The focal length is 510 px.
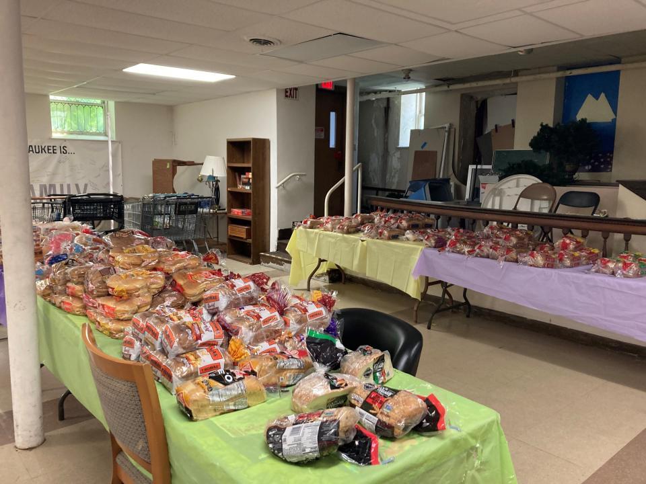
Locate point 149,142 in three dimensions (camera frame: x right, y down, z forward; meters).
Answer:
(-3.16, -1.81, 9.23)

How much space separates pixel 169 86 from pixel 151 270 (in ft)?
16.5

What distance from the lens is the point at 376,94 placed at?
998 cm

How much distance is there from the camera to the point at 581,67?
24.6ft

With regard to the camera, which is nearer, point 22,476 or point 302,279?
point 22,476

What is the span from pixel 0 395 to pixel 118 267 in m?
1.31

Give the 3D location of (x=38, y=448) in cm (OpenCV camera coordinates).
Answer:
(-143, 104, 254)

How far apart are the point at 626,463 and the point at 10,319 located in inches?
120

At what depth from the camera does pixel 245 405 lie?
1.52 metres

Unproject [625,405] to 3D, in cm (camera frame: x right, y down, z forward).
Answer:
(187, 101, 312)

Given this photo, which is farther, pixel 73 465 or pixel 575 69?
pixel 575 69

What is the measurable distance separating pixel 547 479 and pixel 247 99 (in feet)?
21.2

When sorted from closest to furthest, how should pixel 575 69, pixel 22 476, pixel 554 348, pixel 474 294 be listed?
pixel 22 476 < pixel 554 348 < pixel 474 294 < pixel 575 69

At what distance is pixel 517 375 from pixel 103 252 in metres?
2.85

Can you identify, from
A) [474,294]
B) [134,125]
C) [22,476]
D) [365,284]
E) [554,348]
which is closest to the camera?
[22,476]

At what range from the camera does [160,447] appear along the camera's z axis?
1.43m

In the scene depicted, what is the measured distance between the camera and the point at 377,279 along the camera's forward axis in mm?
5398

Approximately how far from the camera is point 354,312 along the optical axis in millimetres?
2328

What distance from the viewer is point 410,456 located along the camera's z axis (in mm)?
1271

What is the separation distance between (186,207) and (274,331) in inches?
186

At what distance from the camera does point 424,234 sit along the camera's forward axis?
4.68 meters

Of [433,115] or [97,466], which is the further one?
[433,115]

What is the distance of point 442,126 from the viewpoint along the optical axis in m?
9.31
